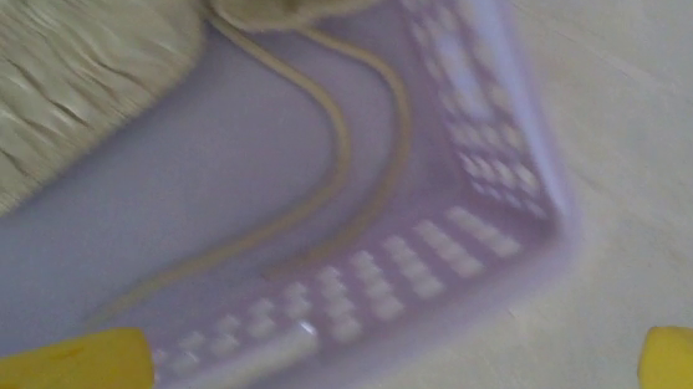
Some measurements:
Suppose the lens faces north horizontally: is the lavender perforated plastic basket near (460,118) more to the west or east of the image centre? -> east
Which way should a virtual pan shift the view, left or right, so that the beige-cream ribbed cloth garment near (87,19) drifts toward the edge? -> right
